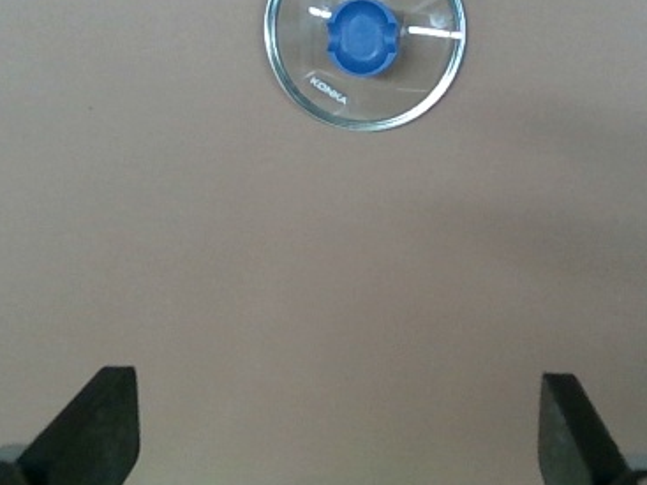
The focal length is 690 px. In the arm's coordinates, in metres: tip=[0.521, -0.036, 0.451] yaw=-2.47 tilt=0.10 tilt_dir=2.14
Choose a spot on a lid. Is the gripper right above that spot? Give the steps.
Lid: at (364, 22)
Going straight down, the gripper lands at: (376, 127)
Offset right in the image ≈ -0.006 m
Offset up in the image ≈ 0.092 m
Image right, in the arm's axes = (cos(yaw), sin(yaw)) = (cos(-2.47), sin(-2.47)) = (-0.783, -0.622)
Image up, in the arm's axes = (-sin(yaw), cos(yaw)) = (0.622, -0.783)
Move = offset right · image right + offset up · image up = -0.006 · (-0.783, -0.622) + 0.092 · (0.622, -0.783) = (0.062, -0.068) m
New position = tip + move = (0.521, -0.036) + (0.062, -0.068) = (0.583, -0.104) m
Distance to move = √(0.062² + (-0.068)²) = 0.092 m
Lined up (within 0.02 m)? 0.092 ≥ 0.02, so no
